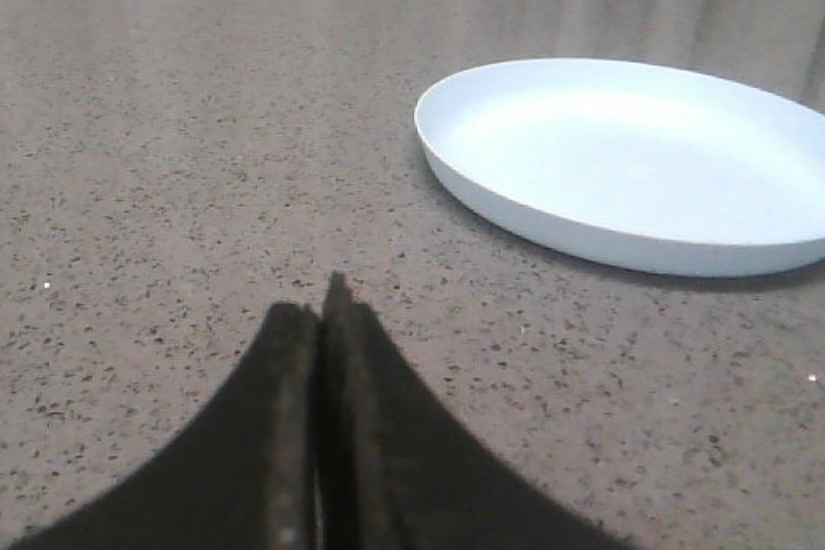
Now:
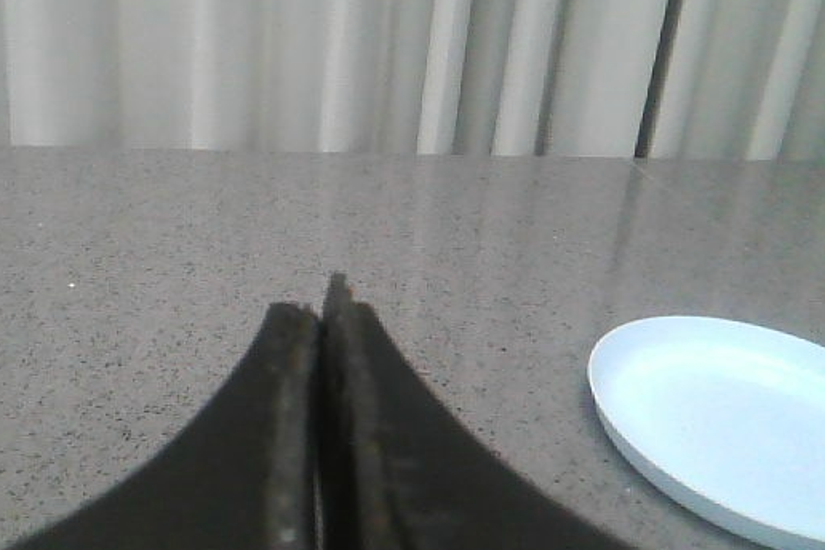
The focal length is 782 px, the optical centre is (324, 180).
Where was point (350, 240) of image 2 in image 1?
[497, 35]
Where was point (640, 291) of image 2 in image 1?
out of view
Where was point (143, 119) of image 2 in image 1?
out of view
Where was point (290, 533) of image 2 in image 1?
on the gripper
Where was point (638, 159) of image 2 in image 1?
out of view
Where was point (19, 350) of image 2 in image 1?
[123, 109]
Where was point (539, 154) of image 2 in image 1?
out of view
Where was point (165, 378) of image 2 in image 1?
[287, 136]
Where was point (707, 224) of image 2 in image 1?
out of view
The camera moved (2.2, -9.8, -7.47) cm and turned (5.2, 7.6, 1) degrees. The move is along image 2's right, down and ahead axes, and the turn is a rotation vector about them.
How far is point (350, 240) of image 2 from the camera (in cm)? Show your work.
Same point in image 1: (497, 35)
Lens distortion: small
Without the rotation = (497, 35) rotated by (-5.2, -7.6, -1) degrees = (387, 108)
Disparity in y = 108 - 240 = -132 px
Pixels from centre = 108 - 180 = -72 px
Depth = (focal length × move down - pixels from centre × move ahead) / disparity = (782 × (-9.8) - (-72) × (-7.47)) / (-132) = (-7663.6 - 537.84) / (-132) = -8201.44 / (-132) = 62.1 cm
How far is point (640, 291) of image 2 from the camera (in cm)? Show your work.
Same point in image 1: out of view, so can't triangulate
Depth by eye ≈ 56.9 cm
